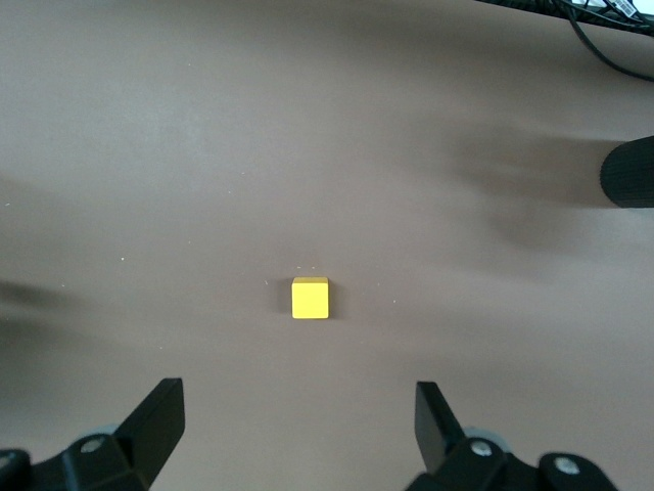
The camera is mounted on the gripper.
How wide does the hand have to open to take the yellow block?
A: 53 millimeters B: 33 millimeters C: 86 millimeters D: 20 millimeters
A
How far is the yellow block from me, looking through this camera?
A: 315 millimeters B: 541 millimeters
B
